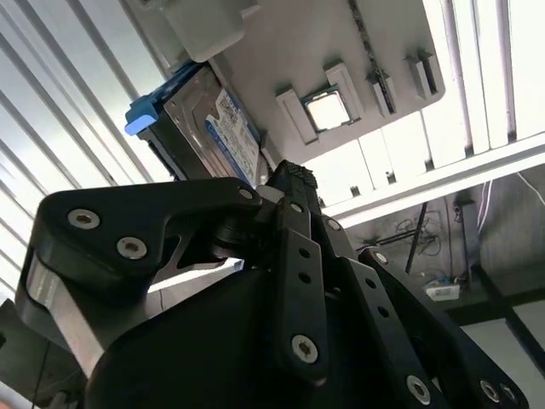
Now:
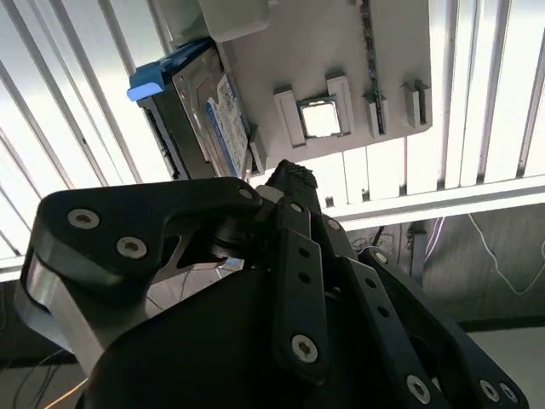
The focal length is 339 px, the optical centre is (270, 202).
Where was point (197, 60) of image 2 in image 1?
[189, 82]
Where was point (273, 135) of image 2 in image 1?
[285, 137]
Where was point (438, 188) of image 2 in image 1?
[467, 155]
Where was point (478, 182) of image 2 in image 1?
[510, 141]
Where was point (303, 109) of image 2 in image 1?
[308, 105]
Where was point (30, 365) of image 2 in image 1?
hidden
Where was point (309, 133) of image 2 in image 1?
[319, 127]
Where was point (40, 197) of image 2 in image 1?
hidden
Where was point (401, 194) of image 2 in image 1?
[428, 169]
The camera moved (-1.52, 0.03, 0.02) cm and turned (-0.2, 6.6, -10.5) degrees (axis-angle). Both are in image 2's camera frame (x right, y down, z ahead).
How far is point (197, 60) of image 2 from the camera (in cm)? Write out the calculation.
In image 1: (189, 82)
Lens distortion: small
Without the rotation = (189, 82) rotated by (0.2, -6.6, 10.5) degrees = (171, 60)
Shift in x = 171 − 197 = -26 px
Pixels from centre = 171 − 270 = -99 px
Depth = (focal length × move right − pixels from centre × move ahead) / shift = (339 × (-1.52) − (-99) × 0.02) / (-26) = (-515.28 − (-1.98)) / (-26) = -513.3 / (-26) = 19.7 cm
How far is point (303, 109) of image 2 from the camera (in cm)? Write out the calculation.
In image 1: (308, 105)
Lens distortion: small
Without the rotation = (308, 105) rotated by (0.2, -6.6, 10.5) degrees = (286, 110)
Shift in x = 286 − 303 = -17 px
Pixels from centre = 286 − 270 = 16 px
Depth = (focal length × move right − pixels from centre × move ahead) / shift = (339 × (-1.52) − 16 × 0.02) / (-17) = (-515.28 − 0.32) / (-17) = -515.6 / (-17) = 30.3 cm
